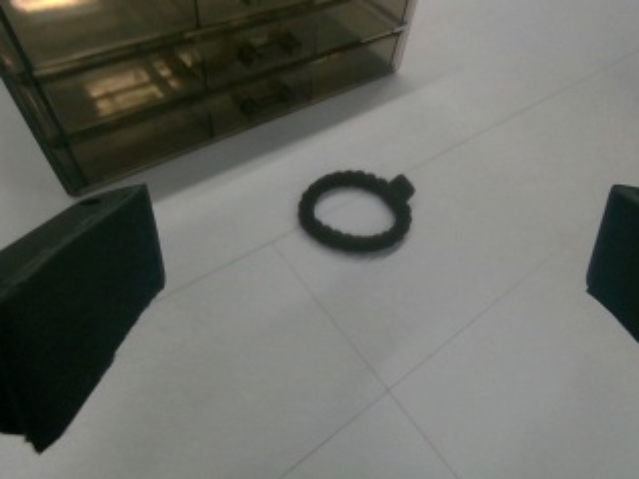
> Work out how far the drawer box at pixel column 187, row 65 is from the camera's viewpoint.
~218 mm
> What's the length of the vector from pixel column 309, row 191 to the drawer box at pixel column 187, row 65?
~86 mm
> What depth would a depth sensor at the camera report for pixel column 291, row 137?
~273 mm
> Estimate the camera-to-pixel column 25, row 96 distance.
~180 mm
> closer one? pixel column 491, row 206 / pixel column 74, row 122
pixel column 74, row 122
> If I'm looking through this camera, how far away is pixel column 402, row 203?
~240 mm
